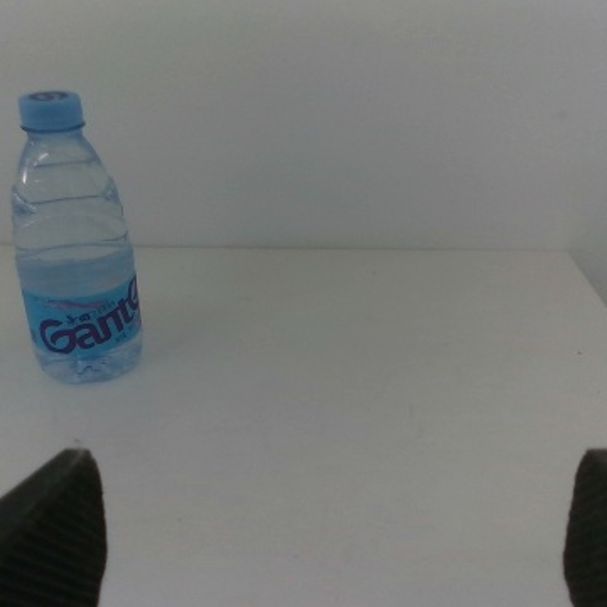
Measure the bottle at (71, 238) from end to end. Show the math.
Actual size ~ 16.6 cm
Edge pixels: (51, 92), (91, 381)
Size in pixels = sqrt((91 - 51)**2 + (381 - 92)**2) = 292 px
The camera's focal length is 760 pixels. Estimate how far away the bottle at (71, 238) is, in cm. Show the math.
Distance from the camera = focal length * actual size / size in pixels = 760 * 16.6 / 292 = 43.2 cm
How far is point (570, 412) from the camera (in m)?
0.437
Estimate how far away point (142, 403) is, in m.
0.442
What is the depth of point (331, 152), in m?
0.606
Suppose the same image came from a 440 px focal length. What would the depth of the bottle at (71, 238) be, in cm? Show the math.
Distance from the camera = focal length * actual size / size in pixels = 440 * 16.6 / 292 = 25.0 cm
